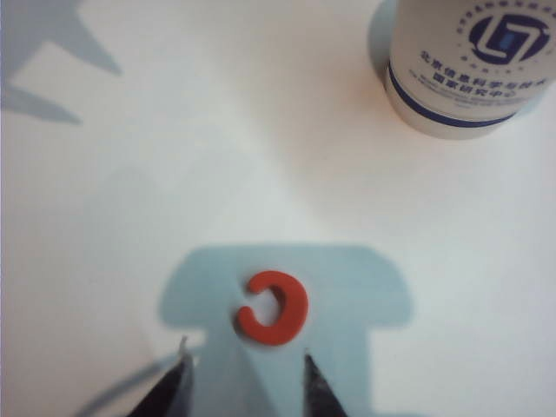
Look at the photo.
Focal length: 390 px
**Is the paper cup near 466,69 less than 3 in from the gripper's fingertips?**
no

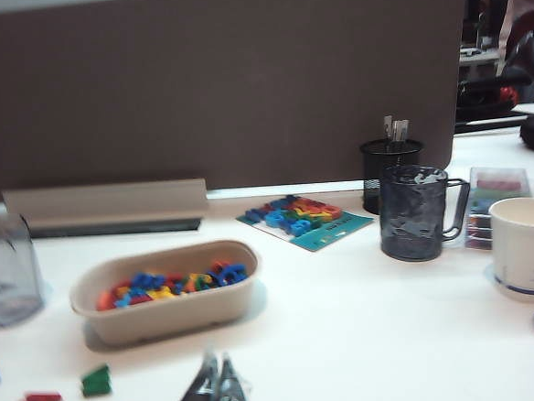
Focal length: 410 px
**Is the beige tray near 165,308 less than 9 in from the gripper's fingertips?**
no

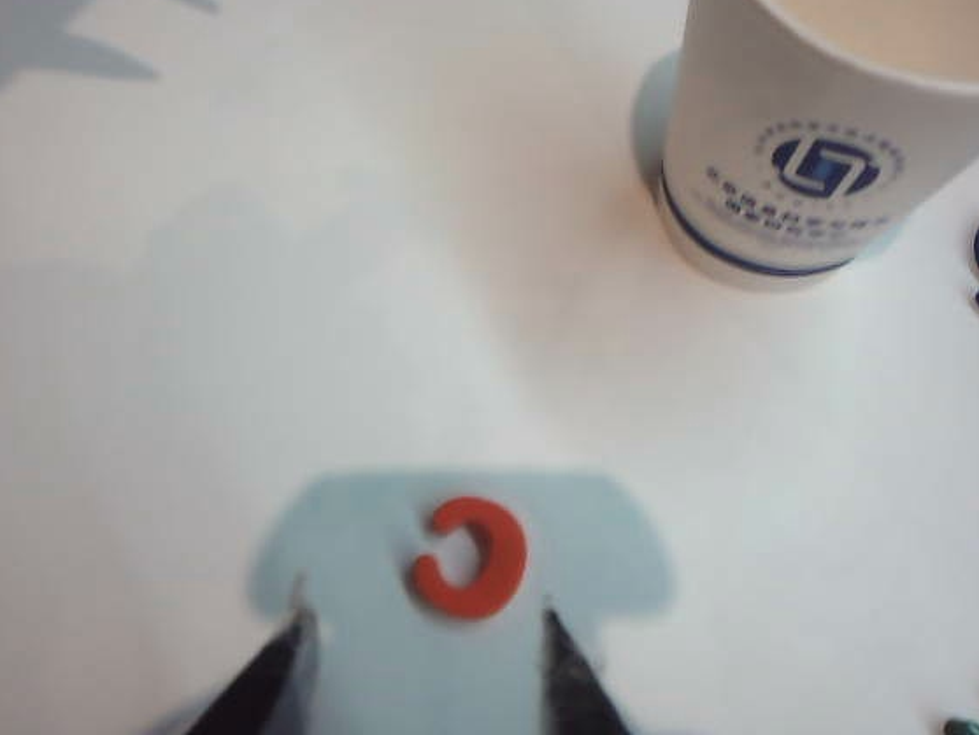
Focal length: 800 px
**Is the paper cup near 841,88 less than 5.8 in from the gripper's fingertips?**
yes

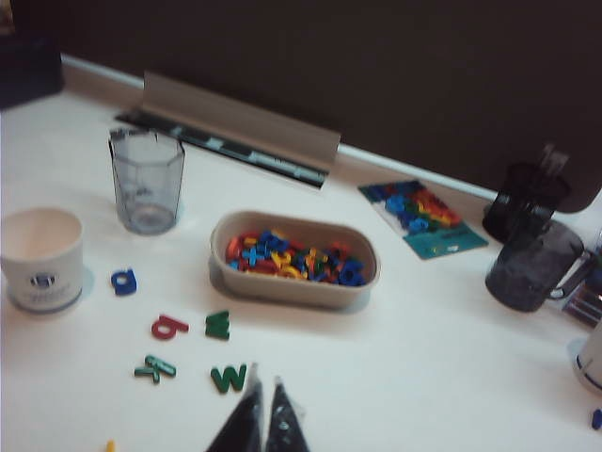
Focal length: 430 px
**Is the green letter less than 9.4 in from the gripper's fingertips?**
no

